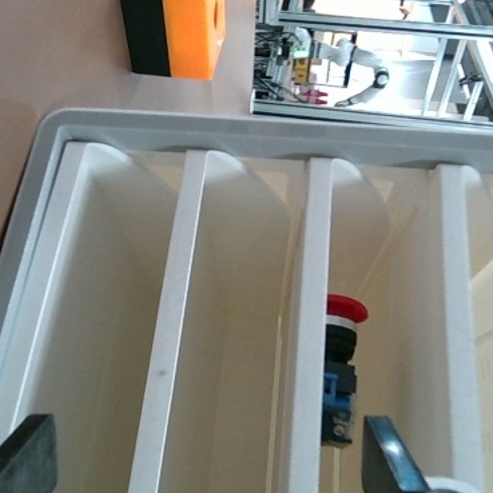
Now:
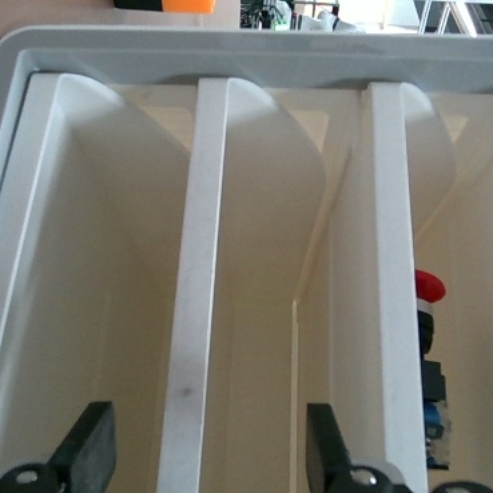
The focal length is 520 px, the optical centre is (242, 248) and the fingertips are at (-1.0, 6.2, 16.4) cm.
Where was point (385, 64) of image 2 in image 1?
[323, 144]
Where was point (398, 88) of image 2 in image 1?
[330, 163]
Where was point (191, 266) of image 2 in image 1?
[171, 289]
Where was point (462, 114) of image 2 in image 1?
[389, 179]
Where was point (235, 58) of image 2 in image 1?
[214, 136]
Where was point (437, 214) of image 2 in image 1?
[382, 252]
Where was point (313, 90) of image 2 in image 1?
[272, 159]
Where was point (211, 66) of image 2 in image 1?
[196, 141]
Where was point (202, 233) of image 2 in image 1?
[180, 263]
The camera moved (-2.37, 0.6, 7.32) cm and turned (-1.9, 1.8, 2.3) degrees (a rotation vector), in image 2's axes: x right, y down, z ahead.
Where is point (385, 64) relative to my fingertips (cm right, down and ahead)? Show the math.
Match in image 1: (323, 144)
Lens distortion: small
Corrected for the turn = (323, 144) rotated by (1.9, -1.8, -2.3) degrees = (302, 124)
Parallax in x = 302 − 385 = -83 px
Pixels from centre = 302 − 242 = 60 px
Depth = (focal length × move right − pixels from centre × move ahead) ÷ parallax = (520 × (-2.37) − 60 × 7.32) ÷ (-83) = (-1232.4 − 439.2) ÷ (-83) = -1671.6 ÷ (-83) = 20.1 cm
Right of the camera = (x − centre x) × depth ÷ focal length = (385 − 242) × 20.1 ÷ 520 = 5.5 cm
Down from the camera = (y − centre y) × depth ÷ focal length = (64 − 248) × 20.1 ÷ 520 = -7.1 cm
Offset = (right, down, depth) − fingertips = (5.5, -7.1, 20.1) − (-1.0, 6.2, 16.4) = (6.5, -13.3, 3.7) cm
Between the fingers? no
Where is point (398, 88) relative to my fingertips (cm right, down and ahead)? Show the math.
Match in image 1: (330, 163)
Lens distortion: small
Corrected for the turn = (330, 163) rotated by (1.9, -1.8, -2.3) degrees = (310, 142)
Parallax in x = 310 − 398 = -88 px
Pixels from centre = 310 − 242 = 68 px
Depth = (focal length × move right − pixels from centre × move ahead) ÷ parallax = (520 × (-2.37) − 68 × 7.32) ÷ (-88) = (-1232.4 − 497.76) ÷ (-88) = -1730.16 ÷ (-88) = 19.7 cm
Right of the camera = (x − centre x) × depth ÷ focal length = (398 − 242) × 19.7 ÷ 520 = 5.9 cm
Down from the camera = (y − centre y) × depth ÷ focal length = (88 − 248) × 19.7 ÷ 520 = -6.1 cm
Offset = (right, down, depth) − fingertips = (5.9, -6.1, 19.7) − (-1.0, 6.2, 16.4) = (6.9, -12.3, 3.3) cm
Between the fingers? no
